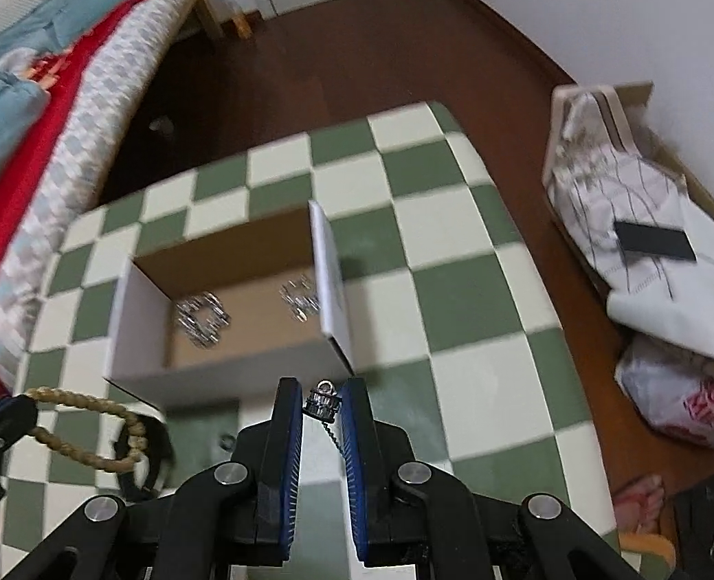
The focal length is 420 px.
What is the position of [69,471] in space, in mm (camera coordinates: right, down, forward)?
(-268, 175, 307)

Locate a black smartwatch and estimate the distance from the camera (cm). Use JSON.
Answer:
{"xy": [160, 440], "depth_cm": 30.3}

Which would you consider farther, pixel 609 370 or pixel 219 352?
pixel 609 370

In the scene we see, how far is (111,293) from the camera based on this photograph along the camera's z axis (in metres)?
0.418

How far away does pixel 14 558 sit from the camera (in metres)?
0.255

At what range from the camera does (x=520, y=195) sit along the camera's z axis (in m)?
0.932

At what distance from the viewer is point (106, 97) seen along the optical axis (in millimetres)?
772

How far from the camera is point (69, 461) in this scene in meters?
0.312

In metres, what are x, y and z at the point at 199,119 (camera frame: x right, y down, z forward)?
(-0.591, -0.653, 1.444)

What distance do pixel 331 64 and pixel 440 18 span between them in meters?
0.555

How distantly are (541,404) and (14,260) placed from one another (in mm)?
685

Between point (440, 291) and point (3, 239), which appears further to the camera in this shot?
point (3, 239)

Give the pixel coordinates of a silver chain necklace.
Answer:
(324, 401)

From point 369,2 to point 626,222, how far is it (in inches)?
71.28

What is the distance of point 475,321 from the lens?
31.5 cm

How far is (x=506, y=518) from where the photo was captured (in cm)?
6.6

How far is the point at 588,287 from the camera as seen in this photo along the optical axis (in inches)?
30.23

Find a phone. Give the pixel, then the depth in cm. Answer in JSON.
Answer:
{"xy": [653, 241], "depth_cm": 56.1}

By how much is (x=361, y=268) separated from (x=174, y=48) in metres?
2.403
